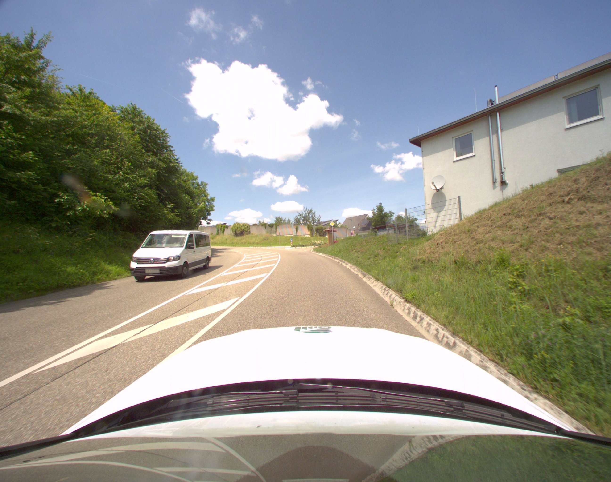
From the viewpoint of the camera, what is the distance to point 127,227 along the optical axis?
17.1 meters

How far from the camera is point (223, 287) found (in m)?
8.11

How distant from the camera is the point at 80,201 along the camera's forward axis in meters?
12.0

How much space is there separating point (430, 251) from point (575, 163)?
690 cm

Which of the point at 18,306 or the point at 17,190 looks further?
the point at 17,190

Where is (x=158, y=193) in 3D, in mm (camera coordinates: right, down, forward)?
(-14497, -4329, 21859)

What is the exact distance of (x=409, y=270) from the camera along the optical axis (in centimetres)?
734

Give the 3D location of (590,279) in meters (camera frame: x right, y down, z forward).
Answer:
(3.52, 0.50, 2.87)

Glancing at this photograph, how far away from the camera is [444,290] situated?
14.8ft

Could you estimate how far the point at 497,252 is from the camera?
14.2ft

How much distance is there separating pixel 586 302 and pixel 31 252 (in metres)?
15.3

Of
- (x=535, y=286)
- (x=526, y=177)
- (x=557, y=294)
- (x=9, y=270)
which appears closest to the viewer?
(x=557, y=294)

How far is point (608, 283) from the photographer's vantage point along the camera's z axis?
2.53 metres

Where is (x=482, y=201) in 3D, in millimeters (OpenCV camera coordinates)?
(8137, -1760, 10750)

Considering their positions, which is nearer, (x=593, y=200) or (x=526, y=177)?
(x=593, y=200)

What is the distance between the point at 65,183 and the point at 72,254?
3.91 metres

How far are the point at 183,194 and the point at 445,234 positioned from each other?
3054 centimetres

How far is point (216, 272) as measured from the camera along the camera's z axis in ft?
40.8

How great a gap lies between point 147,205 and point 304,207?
52.7 m

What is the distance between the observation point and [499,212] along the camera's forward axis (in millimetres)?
6346

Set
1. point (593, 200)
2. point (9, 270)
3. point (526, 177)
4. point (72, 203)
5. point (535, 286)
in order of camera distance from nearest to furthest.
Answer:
point (535, 286), point (593, 200), point (9, 270), point (526, 177), point (72, 203)

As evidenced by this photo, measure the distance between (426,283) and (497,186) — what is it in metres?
8.28

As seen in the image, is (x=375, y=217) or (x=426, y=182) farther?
(x=375, y=217)
